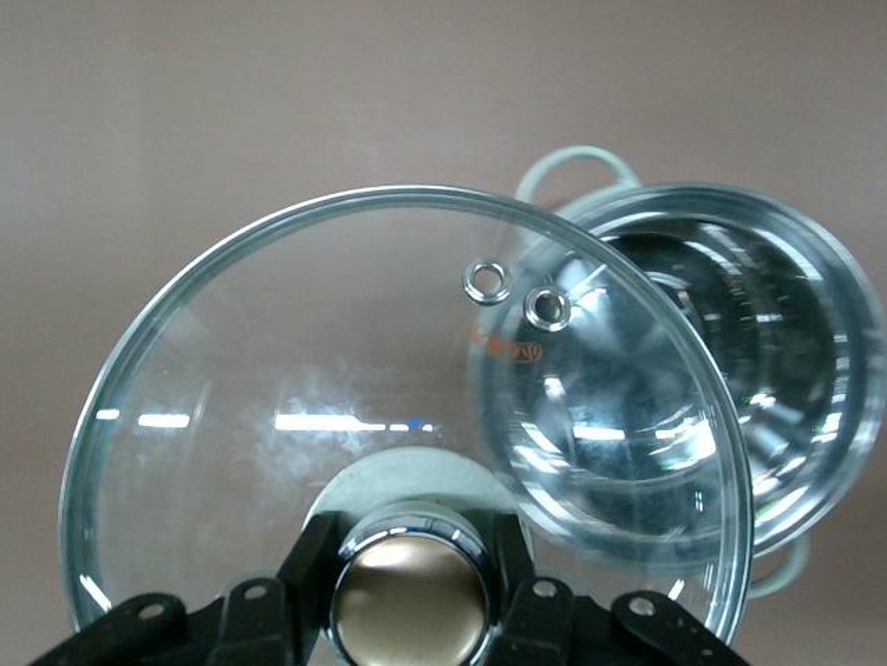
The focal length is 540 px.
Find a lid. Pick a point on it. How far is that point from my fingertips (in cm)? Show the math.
Where the fingertips would meet: at (414, 542), depth: about 16.4 cm
Lid: at (257, 353), depth: about 20.5 cm
Ahead = object depth - fingertip depth = 20.5 - 16.4 = 4.1 cm
Right of the fingertips: about -6.3 cm
Down from the fingertips: about -5.7 cm
Straight-line distance = sqrt(ahead^2 + right^2 + down^2) = sqrt(4.1^2 + (-6.3)^2 + (-5.7)^2) = 9.4 cm
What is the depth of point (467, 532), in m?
0.138
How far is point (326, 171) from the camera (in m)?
0.438
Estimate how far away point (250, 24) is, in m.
0.424
